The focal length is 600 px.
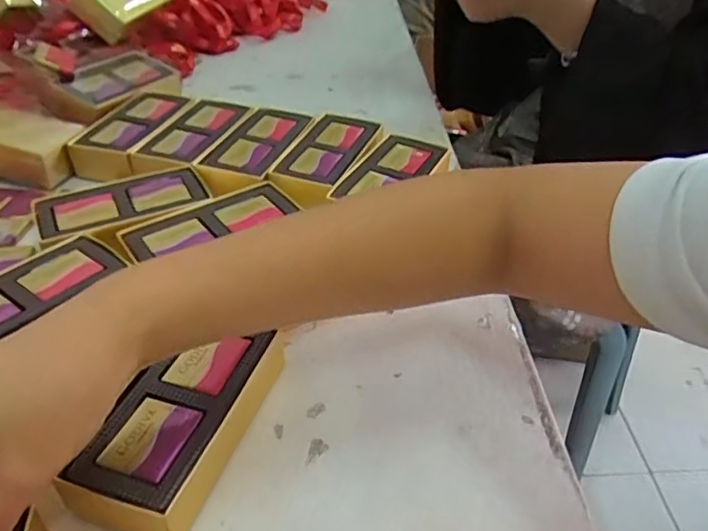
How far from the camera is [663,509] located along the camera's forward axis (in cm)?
105.6

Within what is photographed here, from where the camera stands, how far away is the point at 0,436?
0.668 feet

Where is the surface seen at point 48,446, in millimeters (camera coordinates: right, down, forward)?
(-108, 64, 212)

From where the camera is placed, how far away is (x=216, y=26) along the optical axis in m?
0.73

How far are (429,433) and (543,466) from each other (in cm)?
5.8

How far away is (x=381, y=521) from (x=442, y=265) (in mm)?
123

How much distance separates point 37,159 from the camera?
476 mm

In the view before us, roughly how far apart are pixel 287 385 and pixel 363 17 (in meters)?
0.68

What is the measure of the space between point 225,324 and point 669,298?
7.32 inches

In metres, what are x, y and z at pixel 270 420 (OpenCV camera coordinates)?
(-0.044, 0.081, 0.312)

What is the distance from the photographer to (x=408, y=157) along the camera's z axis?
1.556ft

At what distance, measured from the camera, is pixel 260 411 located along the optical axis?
1.034 feet

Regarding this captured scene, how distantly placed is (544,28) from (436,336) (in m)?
0.37

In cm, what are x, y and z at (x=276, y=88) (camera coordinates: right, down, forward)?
(-8.6, -19.6, 66.4)

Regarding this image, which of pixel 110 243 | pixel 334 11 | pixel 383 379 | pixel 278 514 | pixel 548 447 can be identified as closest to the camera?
pixel 278 514

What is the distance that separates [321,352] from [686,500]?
3.336ft

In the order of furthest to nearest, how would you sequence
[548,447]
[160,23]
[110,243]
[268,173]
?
[160,23]
[268,173]
[110,243]
[548,447]

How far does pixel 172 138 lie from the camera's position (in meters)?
0.50

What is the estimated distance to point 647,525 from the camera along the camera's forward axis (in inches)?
40.73

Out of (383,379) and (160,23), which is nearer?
(383,379)

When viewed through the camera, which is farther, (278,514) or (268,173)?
(268,173)

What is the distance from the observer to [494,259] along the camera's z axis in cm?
29.6

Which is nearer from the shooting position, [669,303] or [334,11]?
[669,303]
